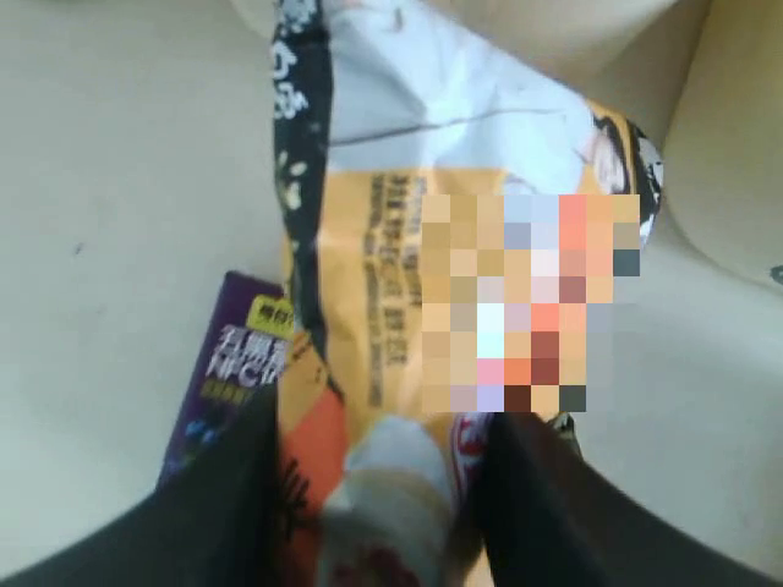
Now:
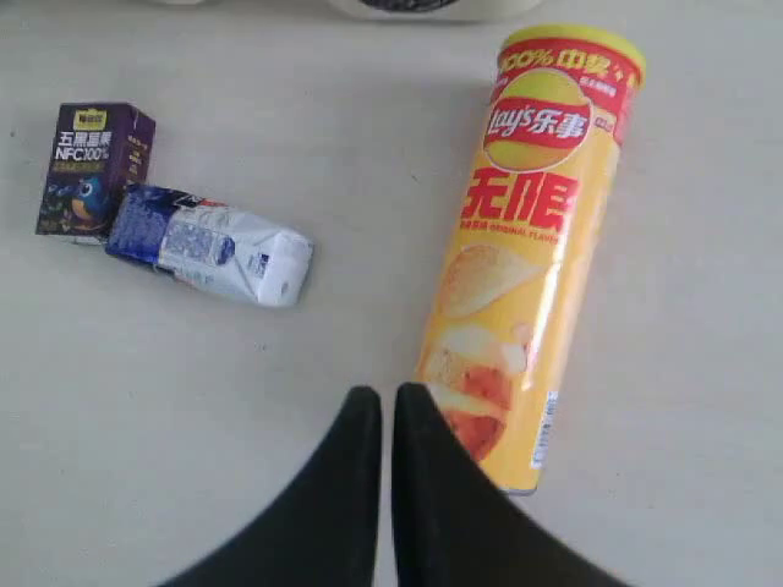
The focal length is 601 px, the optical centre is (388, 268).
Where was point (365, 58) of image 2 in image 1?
[700, 304]
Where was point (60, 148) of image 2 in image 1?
[217, 357]
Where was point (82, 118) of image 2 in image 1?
[266, 310]
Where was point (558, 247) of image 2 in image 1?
out of view
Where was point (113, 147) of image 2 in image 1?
hidden
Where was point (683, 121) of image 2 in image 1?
out of view
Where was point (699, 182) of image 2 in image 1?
out of view
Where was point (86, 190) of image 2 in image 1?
hidden
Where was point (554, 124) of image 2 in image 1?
out of view
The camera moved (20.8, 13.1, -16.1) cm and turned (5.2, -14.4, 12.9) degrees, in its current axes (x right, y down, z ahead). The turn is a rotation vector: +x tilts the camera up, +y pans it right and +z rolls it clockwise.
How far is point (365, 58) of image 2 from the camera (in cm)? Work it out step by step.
In image 1: (700, 304)
Lens distortion: small
Corrected for the turn = (700, 304) rotated by (-5.2, 14.4, -12.9) degrees = (934, 267)
Shift in x = 934 − 365 = 569 px
Pixels from centre = 934 − 388 = 546 px
Depth = (focal length × move right − pixels from centre × move ahead) / shift = (601 × 20.8 − 546 × (-16.1)) / 569 = (12500.8 − (-8790.6)) / 569 = 21291.4 / 569 = 37.4 cm
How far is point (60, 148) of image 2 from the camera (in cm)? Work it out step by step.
In image 1: (217, 357)
Lens distortion: small
Corrected for the turn = (217, 357) rotated by (-5.2, 14.4, -12.9) degrees = (399, 428)
Shift in x = 399 − 60 = 339 px
Pixels from centre = 399 − 388 = 11 px
Depth = (focal length × move right − pixels from centre × move ahead) / shift = (601 × 20.8 − 11 × (-16.1)) / 339 = (12500.8 − (-177.1)) / 339 = 12677.9 / 339 = 37.4 cm
